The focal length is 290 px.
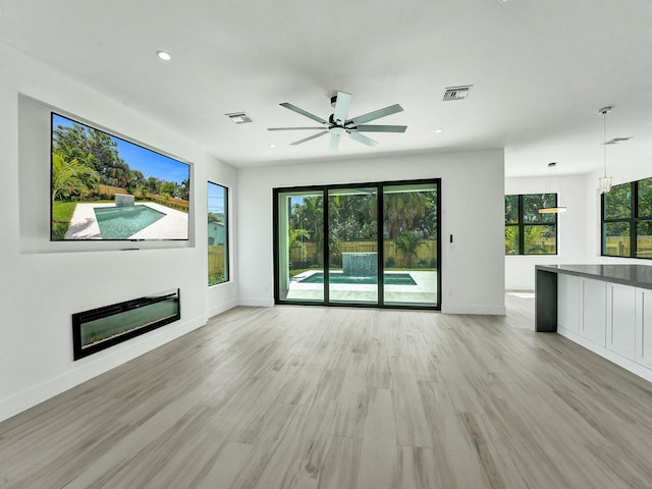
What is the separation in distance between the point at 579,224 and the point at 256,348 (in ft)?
27.7

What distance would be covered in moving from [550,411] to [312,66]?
134 inches

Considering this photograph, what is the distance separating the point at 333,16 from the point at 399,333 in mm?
3681

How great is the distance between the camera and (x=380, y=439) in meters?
1.92

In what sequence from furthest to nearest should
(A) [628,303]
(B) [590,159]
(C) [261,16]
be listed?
(B) [590,159], (A) [628,303], (C) [261,16]

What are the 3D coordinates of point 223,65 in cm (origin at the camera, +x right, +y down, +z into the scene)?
(-90, -157, 255)

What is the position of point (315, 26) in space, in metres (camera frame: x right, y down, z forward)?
(-0.08, -1.57, 2.10)

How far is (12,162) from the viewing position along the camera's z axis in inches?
89.4

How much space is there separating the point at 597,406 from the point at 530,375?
1.82ft

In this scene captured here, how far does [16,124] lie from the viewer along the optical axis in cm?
230

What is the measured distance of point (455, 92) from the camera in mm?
3027

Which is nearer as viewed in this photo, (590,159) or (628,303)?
(628,303)

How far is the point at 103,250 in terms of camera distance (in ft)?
9.91

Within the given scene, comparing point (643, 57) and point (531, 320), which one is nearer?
point (643, 57)

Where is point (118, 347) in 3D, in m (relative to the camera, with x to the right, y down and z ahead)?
(-2.25, 1.12, 3.15)

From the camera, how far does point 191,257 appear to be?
4.31m

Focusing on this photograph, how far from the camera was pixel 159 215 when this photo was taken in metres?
3.70

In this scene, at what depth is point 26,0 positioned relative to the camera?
1844 millimetres

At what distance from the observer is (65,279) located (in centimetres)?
264

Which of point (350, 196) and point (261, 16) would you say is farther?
point (350, 196)

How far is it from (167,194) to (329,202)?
2.96 meters

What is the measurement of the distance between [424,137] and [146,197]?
12.8ft

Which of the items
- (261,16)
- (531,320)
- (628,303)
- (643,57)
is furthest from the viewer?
(531,320)
